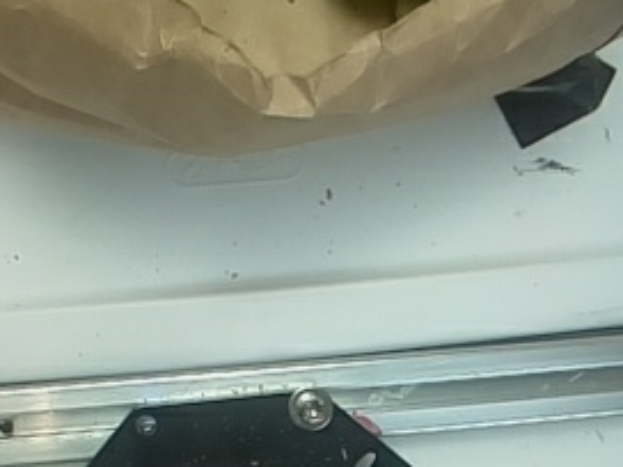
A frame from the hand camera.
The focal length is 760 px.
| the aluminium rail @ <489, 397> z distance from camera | 270mm |
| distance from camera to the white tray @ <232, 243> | 260mm |
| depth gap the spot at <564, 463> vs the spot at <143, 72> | 133mm |
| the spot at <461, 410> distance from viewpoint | 268mm |
